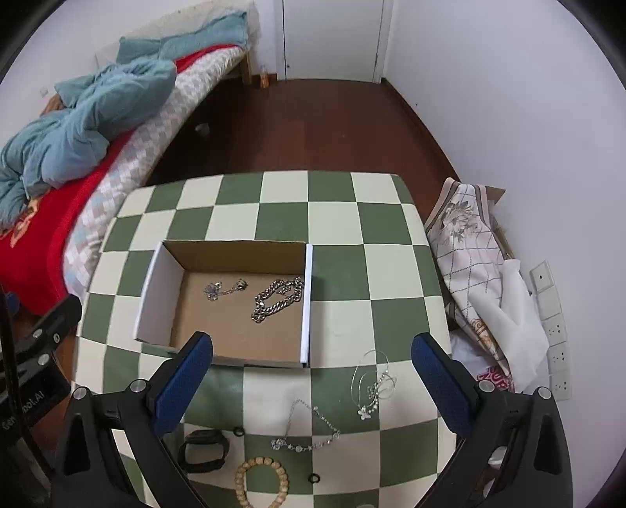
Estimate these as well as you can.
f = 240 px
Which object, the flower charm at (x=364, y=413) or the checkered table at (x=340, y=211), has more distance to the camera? the checkered table
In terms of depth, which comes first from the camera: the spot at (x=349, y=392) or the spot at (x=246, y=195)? the spot at (x=349, y=392)
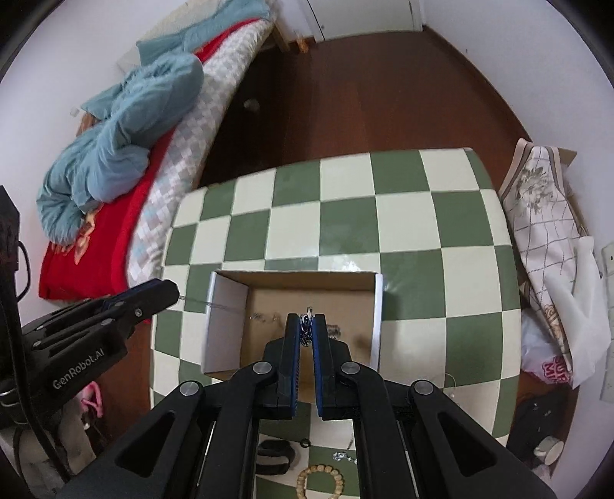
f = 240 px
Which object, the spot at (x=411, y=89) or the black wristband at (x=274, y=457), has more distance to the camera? the spot at (x=411, y=89)
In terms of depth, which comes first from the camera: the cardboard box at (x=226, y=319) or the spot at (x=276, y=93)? the cardboard box at (x=226, y=319)
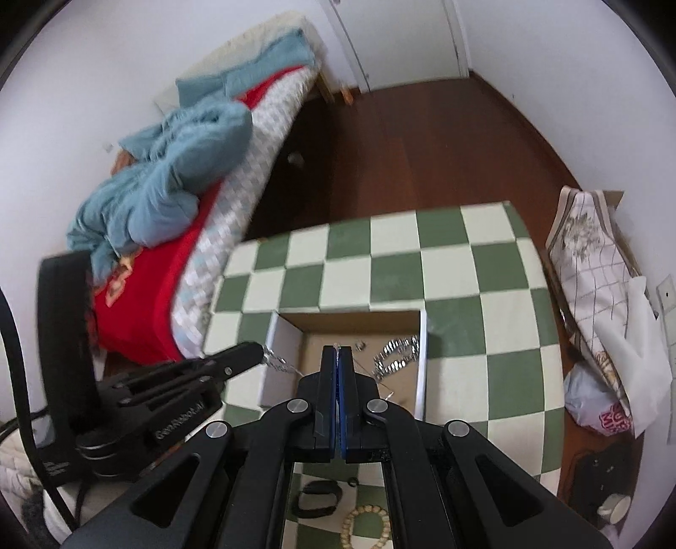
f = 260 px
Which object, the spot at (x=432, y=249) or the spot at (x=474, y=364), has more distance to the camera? the spot at (x=432, y=249)
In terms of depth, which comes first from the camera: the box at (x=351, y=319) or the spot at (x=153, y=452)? the spot at (x=153, y=452)
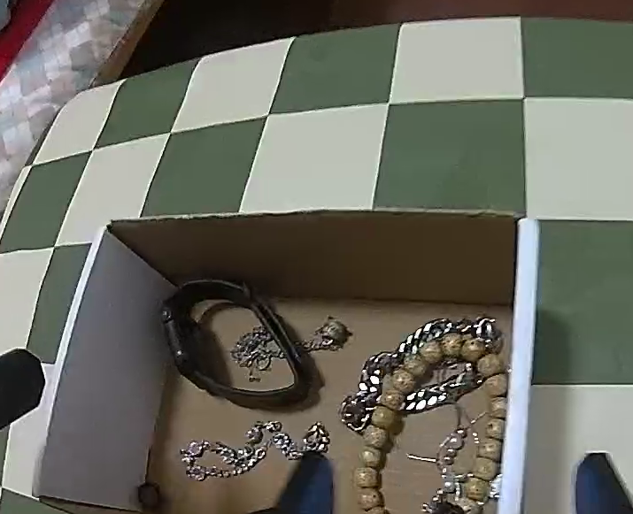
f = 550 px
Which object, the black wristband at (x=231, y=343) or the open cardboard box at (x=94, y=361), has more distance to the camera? the black wristband
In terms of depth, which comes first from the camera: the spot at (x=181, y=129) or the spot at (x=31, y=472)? the spot at (x=31, y=472)
